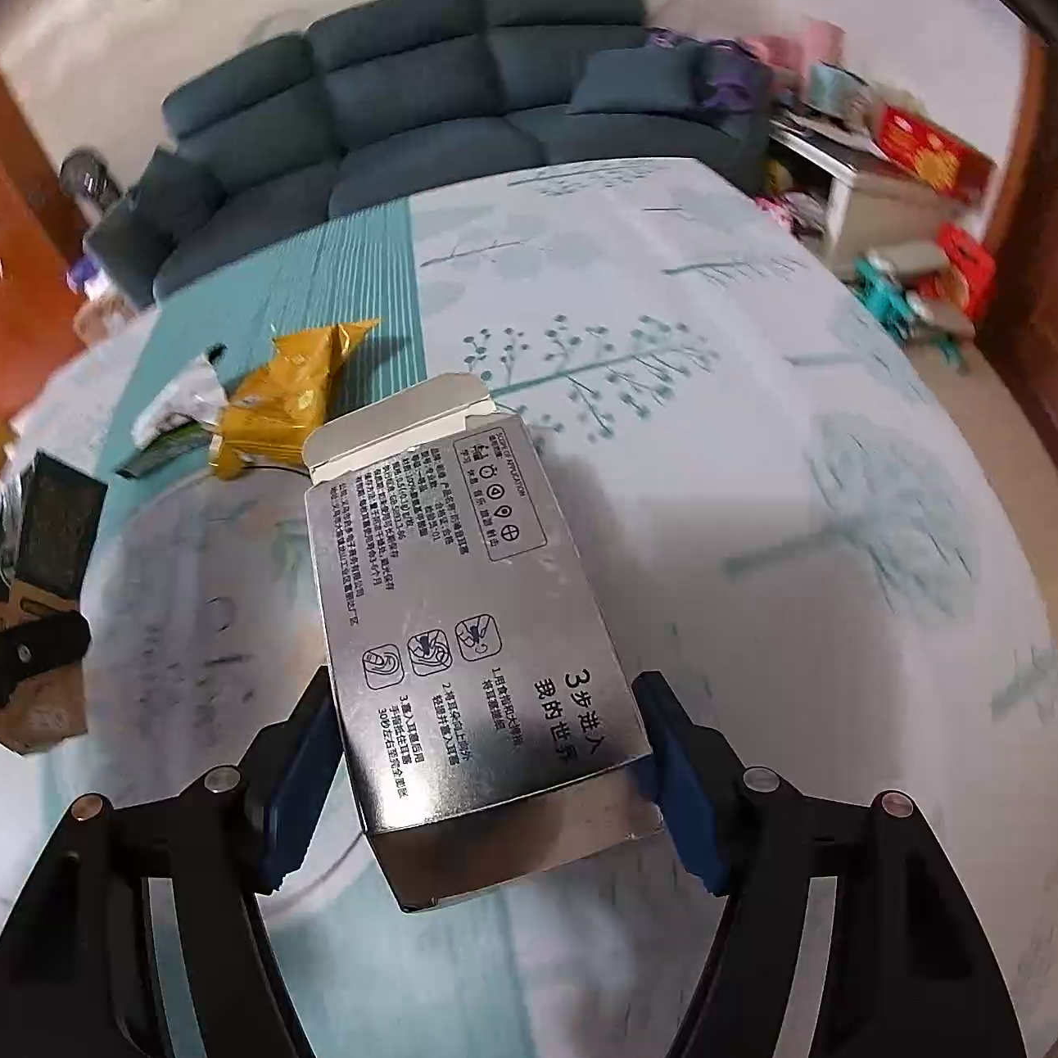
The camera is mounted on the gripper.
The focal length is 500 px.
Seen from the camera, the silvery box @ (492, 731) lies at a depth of 9.5 centimetres.
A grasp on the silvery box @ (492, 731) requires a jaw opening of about 6.0 centimetres.
